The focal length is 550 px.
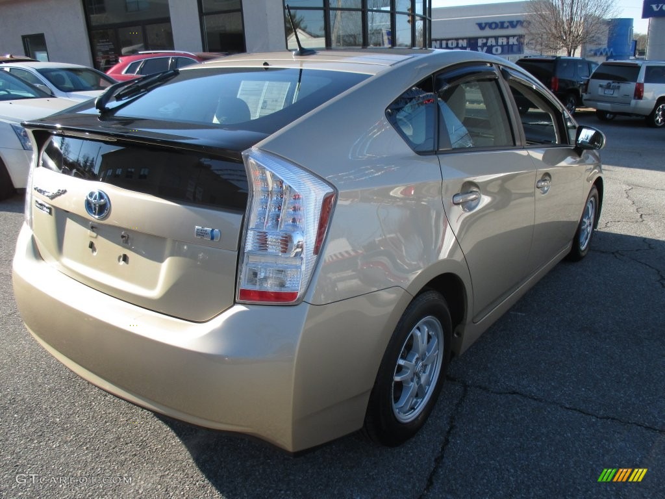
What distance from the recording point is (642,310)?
3.85 m

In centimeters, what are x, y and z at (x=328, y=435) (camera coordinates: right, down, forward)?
(-1, 70, 205)

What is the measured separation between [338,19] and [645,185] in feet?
40.9

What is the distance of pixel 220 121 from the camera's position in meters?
2.24

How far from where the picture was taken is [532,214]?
3.21 m

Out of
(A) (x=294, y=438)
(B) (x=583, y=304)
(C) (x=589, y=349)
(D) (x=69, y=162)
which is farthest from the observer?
(B) (x=583, y=304)

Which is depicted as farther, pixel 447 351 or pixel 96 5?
pixel 96 5

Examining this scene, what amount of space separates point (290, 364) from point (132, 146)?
1.02 meters

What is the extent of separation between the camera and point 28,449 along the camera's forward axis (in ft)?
7.98

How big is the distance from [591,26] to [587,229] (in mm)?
32736

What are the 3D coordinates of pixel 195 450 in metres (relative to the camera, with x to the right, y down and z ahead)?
(-0.62, 0.90, 2.46)

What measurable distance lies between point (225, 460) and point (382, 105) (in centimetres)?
167

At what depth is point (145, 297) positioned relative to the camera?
203 centimetres

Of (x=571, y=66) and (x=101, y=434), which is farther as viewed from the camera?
(x=571, y=66)

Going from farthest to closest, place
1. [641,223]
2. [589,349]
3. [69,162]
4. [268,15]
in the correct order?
[268,15]
[641,223]
[589,349]
[69,162]

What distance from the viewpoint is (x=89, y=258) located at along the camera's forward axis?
223 centimetres

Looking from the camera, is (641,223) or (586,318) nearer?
(586,318)

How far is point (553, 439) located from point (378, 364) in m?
1.05

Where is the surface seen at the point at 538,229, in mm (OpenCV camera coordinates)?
(1275, -123, 3377)

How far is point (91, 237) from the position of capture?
7.28 ft

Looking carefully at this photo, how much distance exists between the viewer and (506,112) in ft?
10.3

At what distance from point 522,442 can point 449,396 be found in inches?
18.0

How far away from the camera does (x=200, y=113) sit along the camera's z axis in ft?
7.82
